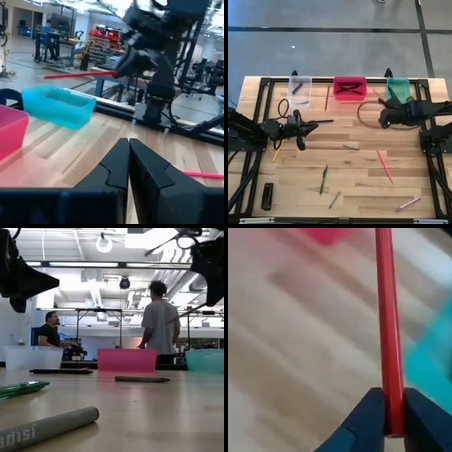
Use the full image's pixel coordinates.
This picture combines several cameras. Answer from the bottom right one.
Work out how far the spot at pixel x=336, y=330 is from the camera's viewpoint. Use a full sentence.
From where the picture was taken, the spot at pixel x=336, y=330 is about 29.1 centimeters away.
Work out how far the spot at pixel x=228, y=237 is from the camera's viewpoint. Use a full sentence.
From where the picture was taken, the spot at pixel x=228, y=237 is about 30.0 centimeters away.
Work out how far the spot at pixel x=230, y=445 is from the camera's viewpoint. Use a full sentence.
From where the picture was taken, the spot at pixel x=230, y=445 is about 24.7 centimeters away.
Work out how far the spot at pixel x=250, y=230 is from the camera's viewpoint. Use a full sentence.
From where the picture was taken, the spot at pixel x=250, y=230 is about 30.7 centimeters away.
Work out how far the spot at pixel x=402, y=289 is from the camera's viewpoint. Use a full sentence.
From where the picture was taken, the spot at pixel x=402, y=289 is about 31.8 centimeters away.
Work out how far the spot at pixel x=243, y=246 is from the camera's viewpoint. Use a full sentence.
From where the picture was taken, the spot at pixel x=243, y=246 is about 30.0 centimeters away.
